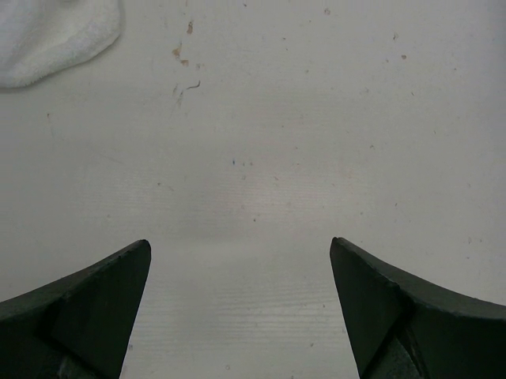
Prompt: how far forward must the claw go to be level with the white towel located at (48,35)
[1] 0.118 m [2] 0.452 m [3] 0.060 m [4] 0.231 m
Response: [4]

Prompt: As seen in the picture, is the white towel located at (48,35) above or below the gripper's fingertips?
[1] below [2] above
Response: [2]

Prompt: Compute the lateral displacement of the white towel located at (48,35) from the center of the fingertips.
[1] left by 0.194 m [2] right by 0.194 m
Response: [1]

